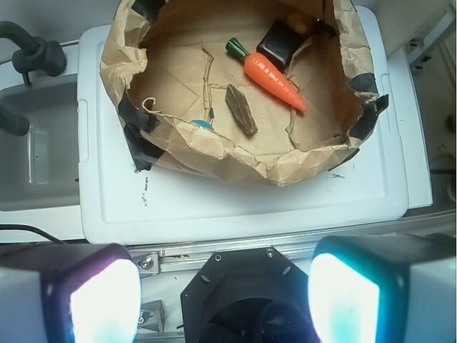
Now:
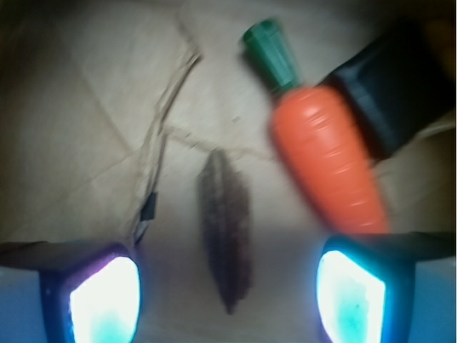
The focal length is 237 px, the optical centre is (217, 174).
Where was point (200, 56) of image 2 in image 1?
[213, 58]
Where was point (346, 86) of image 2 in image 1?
[263, 49]
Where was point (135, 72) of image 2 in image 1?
[192, 69]
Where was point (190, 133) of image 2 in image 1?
[217, 84]
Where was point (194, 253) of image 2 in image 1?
[232, 124]
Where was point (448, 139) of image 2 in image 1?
[313, 56]
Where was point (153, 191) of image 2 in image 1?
[211, 107]
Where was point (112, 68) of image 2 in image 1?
[183, 70]
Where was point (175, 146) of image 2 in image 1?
[213, 90]
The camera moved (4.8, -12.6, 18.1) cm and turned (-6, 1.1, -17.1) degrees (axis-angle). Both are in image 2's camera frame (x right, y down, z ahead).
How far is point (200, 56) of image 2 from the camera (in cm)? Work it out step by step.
In image 1: (213, 58)
Lens distortion: small
Without the rotation = (213, 58) rotated by (6, -1.1, 17.1) degrees = (248, 30)
Parallax in x = 248 - 200 = 48 px
Pixels from centre = 248 - 217 = 31 px
Depth = (focal length * move right - pixels from centre * move ahead) / parallax = (237 * 4.8 - 31 * 18.1) / 48 = (1137.6 - 561.1) / 48 = 576.5 / 48 = 12.0 cm
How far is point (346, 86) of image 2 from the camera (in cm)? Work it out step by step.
In image 1: (263, 49)
Lens distortion: too large to triangulate
Depth by eye: about 9.2 cm
